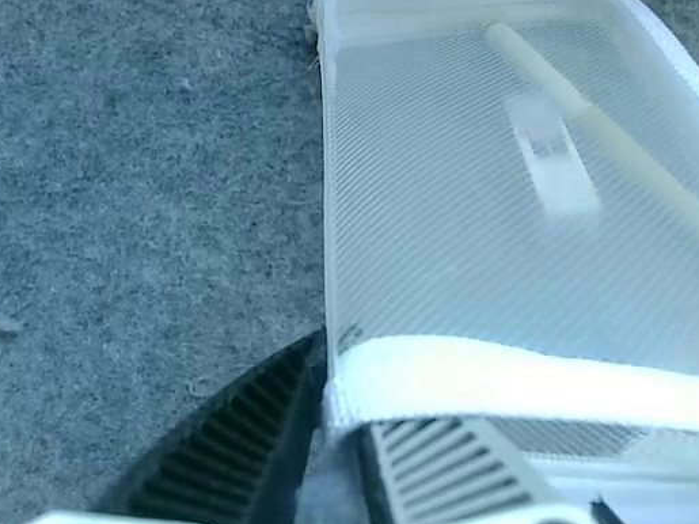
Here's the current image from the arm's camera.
[request] i need the depth for the pale pen at 620,141
No need to be exact. Write numbers in words.
[reply] twenty-three centimetres
[request] From where this photo was taken, how far away is point 606,40? No need to be exact. Write numbers in words.
[reply] twenty-four centimetres
[request] More than 32 centimetres between the camera and point 543,7? Answer yes or no.
[reply] no
